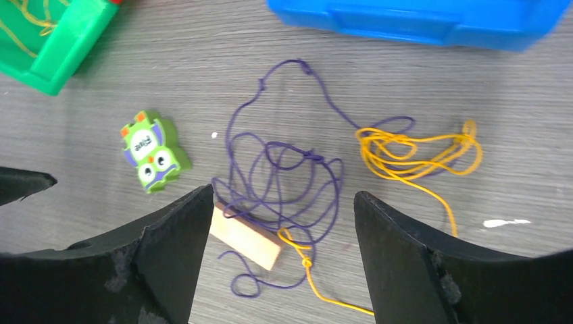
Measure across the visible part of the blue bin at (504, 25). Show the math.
Real span ≈ 14.1 cm
Edges: (296, 25), (554, 25)
Span in pixels = 554 - 296 = 258 px
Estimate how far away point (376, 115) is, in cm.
21.9
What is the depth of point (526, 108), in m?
0.188
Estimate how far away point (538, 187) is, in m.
0.188
